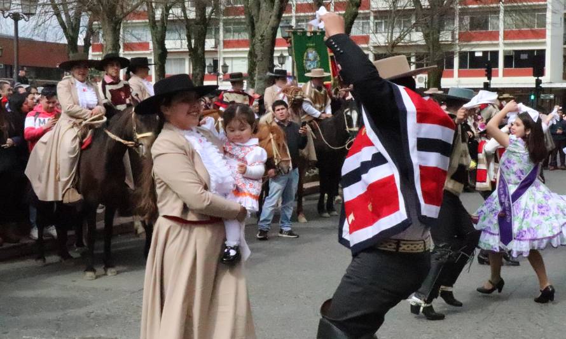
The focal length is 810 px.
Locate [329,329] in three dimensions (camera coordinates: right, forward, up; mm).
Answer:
(225, 3908, -769)

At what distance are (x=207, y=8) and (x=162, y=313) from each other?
41970mm

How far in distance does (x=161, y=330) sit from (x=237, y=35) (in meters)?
75.7

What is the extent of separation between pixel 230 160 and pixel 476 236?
9.89 ft

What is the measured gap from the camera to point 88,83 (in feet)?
31.9

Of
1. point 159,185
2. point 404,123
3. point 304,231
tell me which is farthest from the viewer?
point 304,231

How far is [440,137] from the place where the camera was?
3.98 m

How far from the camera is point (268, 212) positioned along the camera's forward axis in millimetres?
11484

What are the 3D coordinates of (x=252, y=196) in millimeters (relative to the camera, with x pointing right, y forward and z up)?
(-180, 4840, -159)

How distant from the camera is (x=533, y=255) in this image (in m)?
7.66

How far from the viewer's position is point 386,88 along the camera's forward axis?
12.6ft

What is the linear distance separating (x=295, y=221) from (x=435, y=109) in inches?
378

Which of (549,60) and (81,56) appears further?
(549,60)

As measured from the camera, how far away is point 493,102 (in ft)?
22.6

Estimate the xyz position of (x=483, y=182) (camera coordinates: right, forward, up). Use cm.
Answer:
(240, 971, -15)

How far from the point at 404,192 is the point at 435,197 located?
178 millimetres

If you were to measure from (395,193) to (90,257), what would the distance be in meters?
5.87

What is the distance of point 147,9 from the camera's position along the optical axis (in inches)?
1326

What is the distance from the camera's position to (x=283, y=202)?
11852 mm

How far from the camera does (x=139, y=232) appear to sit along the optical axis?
10148 mm

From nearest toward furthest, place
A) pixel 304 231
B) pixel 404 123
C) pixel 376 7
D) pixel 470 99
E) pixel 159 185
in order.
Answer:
pixel 404 123 → pixel 159 185 → pixel 470 99 → pixel 304 231 → pixel 376 7

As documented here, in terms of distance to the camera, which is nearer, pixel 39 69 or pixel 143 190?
pixel 143 190

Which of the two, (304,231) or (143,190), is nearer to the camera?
(143,190)
